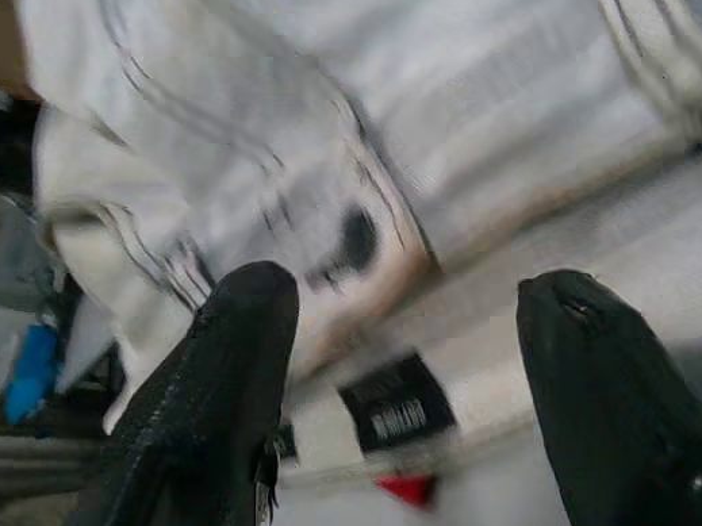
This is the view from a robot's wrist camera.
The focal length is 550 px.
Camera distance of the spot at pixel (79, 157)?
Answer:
22.3cm
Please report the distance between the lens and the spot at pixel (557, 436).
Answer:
8.6cm
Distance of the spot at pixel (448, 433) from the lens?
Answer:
14.5cm
